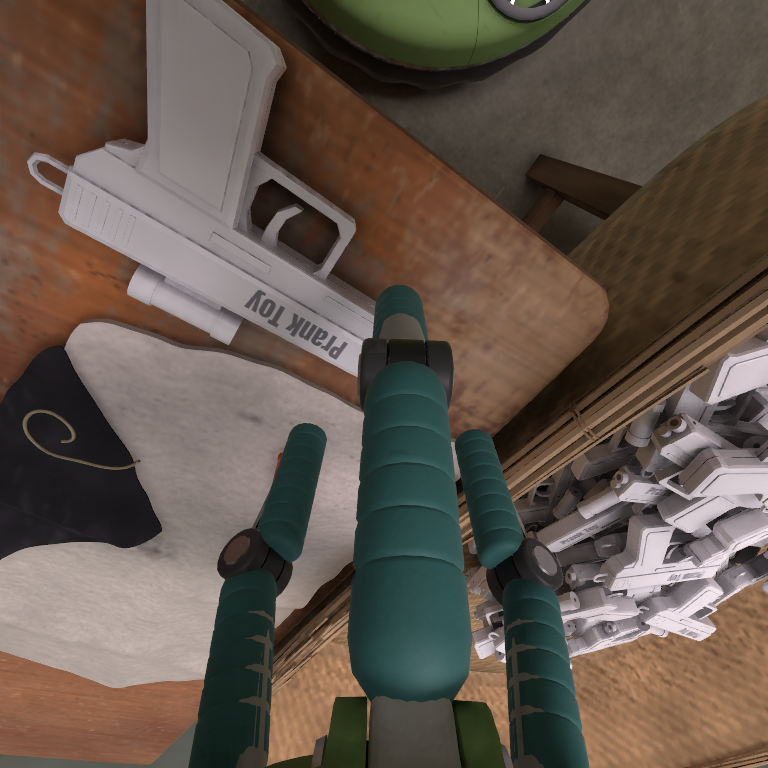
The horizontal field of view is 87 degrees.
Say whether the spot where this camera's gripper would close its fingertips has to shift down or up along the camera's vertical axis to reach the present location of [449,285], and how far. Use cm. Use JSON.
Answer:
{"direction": "up", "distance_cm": 5.4}

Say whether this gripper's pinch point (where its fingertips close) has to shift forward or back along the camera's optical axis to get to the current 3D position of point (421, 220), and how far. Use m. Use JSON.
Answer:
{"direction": "forward", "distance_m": 0.026}

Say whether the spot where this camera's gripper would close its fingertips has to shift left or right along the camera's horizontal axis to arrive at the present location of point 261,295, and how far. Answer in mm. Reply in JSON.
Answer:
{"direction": "left", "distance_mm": 49}

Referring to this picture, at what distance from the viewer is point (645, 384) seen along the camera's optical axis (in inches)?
6.76

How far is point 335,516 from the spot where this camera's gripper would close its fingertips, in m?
0.15

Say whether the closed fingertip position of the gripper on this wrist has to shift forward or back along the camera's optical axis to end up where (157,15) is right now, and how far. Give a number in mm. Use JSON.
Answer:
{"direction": "back", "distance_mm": 25}

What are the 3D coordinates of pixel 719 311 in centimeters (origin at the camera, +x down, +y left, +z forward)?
(-2.9, -13.3, 15.9)

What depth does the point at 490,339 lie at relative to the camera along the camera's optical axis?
190 millimetres

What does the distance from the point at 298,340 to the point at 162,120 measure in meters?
0.08

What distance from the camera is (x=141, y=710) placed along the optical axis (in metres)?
0.44

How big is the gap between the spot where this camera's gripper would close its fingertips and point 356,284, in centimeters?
6.9

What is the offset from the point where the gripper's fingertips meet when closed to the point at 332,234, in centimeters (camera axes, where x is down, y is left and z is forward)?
(-7.1, 2.3, 2.8)

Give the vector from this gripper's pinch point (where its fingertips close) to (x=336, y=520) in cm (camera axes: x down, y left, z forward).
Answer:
(7.6, 3.4, 12.7)

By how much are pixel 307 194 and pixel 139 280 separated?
70 millimetres

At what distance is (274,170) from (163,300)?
6.5 centimetres

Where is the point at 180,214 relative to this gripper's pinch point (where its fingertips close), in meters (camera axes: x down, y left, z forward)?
(-0.068, 0.071, 0.004)

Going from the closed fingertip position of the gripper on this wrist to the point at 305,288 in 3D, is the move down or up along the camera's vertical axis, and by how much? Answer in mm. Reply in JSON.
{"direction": "up", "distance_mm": 48}

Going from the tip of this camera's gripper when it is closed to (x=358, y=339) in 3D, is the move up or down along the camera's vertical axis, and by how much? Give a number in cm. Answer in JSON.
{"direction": "up", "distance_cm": 3.0}

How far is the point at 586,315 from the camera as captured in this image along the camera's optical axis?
18.5 cm

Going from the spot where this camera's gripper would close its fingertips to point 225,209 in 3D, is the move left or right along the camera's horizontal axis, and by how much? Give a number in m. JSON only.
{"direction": "left", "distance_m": 0.056}
